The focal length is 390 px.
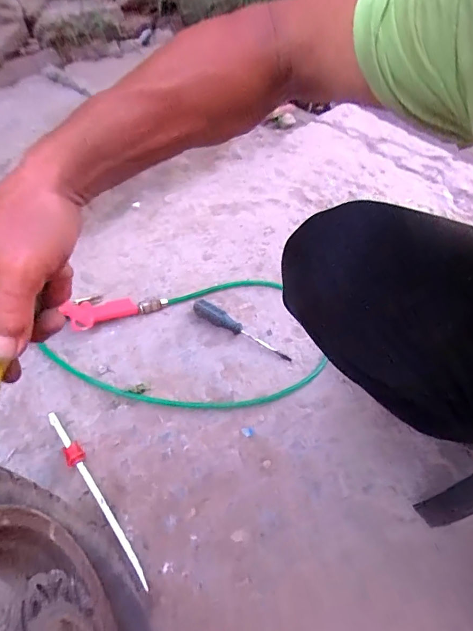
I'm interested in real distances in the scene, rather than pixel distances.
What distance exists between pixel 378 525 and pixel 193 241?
1.981 ft

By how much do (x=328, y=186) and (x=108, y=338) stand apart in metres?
0.658

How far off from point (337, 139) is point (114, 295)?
819mm

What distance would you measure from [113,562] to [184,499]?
118 mm

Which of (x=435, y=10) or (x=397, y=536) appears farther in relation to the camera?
(x=397, y=536)

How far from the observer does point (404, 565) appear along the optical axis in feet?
1.648

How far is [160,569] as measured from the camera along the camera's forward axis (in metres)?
0.478

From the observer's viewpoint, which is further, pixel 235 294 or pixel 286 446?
pixel 235 294

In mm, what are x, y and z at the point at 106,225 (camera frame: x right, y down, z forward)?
(-293, -203, 877)

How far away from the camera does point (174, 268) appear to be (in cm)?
77.1

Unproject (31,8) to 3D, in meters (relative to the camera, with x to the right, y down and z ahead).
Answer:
(-0.757, -1.131, 1.426)

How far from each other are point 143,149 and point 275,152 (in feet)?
2.707

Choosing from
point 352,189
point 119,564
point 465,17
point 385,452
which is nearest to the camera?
point 465,17

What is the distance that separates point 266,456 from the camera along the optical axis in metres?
0.568

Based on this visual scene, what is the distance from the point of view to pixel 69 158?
25.7 cm

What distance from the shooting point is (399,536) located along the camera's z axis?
518mm

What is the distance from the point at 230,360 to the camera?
25.99 inches

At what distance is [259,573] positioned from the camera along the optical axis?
19.10 inches

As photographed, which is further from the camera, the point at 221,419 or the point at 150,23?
the point at 150,23

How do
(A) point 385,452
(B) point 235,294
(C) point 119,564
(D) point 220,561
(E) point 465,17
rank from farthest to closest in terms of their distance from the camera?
(B) point 235,294, (A) point 385,452, (D) point 220,561, (C) point 119,564, (E) point 465,17

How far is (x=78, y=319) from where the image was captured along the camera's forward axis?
658 mm

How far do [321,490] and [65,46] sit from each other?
70.15 inches

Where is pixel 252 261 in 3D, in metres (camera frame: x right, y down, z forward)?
(0.032, -0.110, 0.796)
